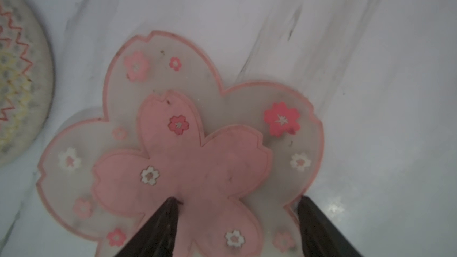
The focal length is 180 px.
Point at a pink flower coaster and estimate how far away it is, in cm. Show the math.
Position in the image: (193, 141)
Edge pixels: (53, 139), (314, 178)
Size in pixels = √((314 - 53)² + (178 - 139)²) = 264 px
Actual size ≈ 14.7 cm
Depth = focal length · actual size / size in pixels = 180 · 14.7 / 264 = 10.0 cm
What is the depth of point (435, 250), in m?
0.094
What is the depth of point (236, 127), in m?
0.094
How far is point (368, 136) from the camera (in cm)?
9.4
